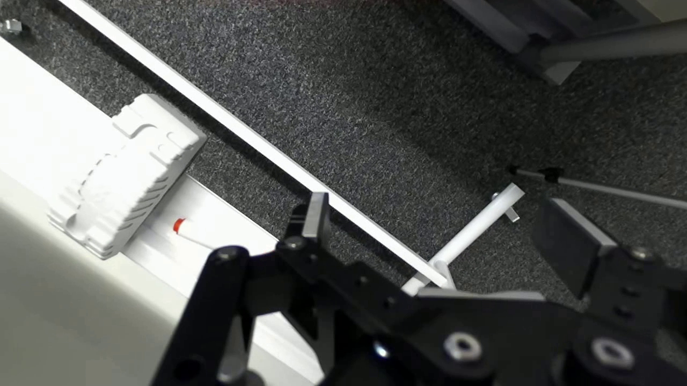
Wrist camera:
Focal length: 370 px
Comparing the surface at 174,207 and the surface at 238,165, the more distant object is the surface at 238,165.
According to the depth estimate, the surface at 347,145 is 99.9 cm from the camera.
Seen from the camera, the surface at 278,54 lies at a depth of 94.9 cm.
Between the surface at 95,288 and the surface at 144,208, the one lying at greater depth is the surface at 95,288.
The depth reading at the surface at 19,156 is 33.5 cm.
